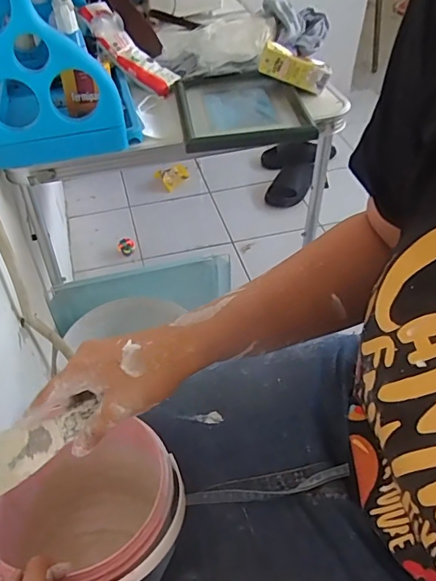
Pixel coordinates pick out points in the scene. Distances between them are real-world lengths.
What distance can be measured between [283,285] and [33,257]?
0.650m

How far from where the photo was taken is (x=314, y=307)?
1.303 feet

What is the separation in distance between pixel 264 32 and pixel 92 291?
1.886ft

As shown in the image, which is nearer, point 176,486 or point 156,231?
point 176,486

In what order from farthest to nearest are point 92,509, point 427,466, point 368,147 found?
point 92,509 > point 368,147 > point 427,466

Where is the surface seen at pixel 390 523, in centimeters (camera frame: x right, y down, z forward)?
(10.3, 14.2, 28.9)

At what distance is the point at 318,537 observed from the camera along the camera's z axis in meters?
0.382

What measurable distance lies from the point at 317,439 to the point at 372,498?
12.0cm

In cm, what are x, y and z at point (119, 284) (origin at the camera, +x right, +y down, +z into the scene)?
(-20.3, -1.0, 96.2)

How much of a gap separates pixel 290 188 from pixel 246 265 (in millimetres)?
358

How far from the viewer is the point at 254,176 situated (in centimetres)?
183.3

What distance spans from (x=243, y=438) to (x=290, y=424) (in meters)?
0.048

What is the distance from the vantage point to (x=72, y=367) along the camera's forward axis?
1.176 ft

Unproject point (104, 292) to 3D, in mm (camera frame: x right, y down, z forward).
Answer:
(-234, 6, 953)

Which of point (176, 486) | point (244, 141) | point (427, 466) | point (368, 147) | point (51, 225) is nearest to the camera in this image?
point (427, 466)

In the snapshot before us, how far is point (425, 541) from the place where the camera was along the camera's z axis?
0.235 metres

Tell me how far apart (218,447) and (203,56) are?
0.758 m

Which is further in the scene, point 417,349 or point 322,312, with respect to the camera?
point 322,312

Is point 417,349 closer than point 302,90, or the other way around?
point 417,349

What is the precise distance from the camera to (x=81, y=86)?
75.4cm

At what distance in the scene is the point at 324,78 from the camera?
86.9 cm

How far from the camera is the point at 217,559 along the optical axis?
1.289 feet

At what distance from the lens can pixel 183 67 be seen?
948mm
